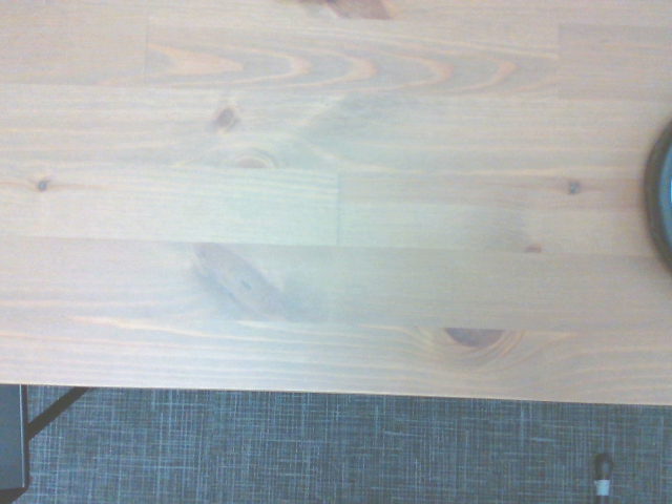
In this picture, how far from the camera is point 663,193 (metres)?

0.351 metres

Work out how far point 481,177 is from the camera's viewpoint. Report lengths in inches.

14.8 inches

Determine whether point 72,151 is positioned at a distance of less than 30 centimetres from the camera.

No

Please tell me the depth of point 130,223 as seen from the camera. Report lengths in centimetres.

37.6 centimetres

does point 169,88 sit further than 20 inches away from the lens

No

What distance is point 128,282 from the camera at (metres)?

0.374 metres

